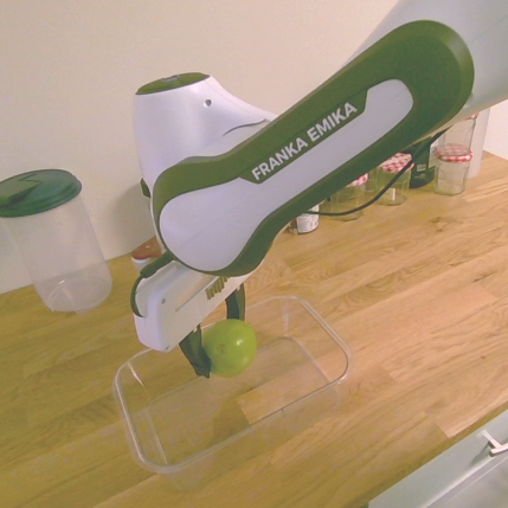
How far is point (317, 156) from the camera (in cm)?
29.2
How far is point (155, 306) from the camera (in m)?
0.449
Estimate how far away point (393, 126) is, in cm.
27.4
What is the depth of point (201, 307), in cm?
51.4
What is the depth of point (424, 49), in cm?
25.4
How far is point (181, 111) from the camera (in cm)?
39.5
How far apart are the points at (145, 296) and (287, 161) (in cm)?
23.3
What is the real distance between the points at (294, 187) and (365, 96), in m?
0.073
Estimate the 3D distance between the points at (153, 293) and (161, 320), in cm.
2.9
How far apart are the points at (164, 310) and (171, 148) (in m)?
0.157
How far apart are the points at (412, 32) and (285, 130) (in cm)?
9.1
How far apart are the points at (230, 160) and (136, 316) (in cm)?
23.2
